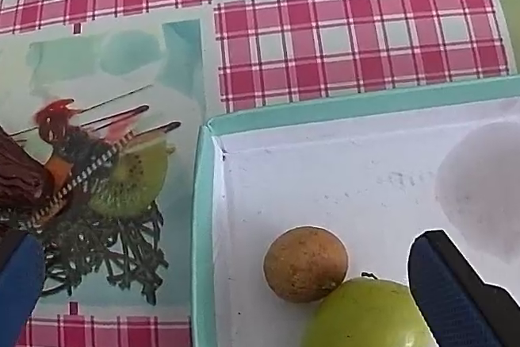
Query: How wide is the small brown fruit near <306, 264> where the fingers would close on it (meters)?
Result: Probably around 0.027 meters.
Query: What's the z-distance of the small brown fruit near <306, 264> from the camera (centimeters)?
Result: 14.0 centimeters or so.
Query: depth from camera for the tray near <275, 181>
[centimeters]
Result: The tray near <275, 181> sits about 17.3 centimeters away.
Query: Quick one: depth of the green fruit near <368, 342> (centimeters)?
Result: About 11.7 centimeters from the camera.
